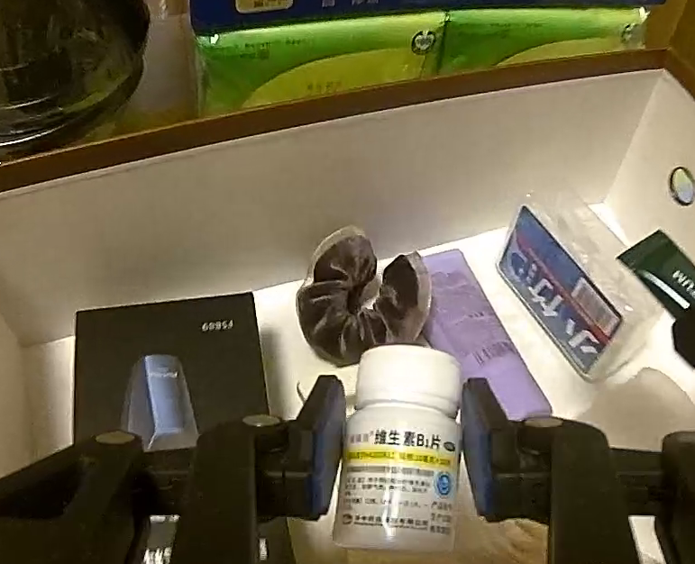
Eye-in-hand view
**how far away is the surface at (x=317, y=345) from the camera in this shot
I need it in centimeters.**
30 cm

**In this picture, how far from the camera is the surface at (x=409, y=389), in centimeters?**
14 cm

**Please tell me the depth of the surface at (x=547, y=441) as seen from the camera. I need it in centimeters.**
10 cm

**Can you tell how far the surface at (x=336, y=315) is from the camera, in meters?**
0.30 m

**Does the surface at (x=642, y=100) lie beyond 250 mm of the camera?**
yep

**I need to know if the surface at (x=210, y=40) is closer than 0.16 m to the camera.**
nope

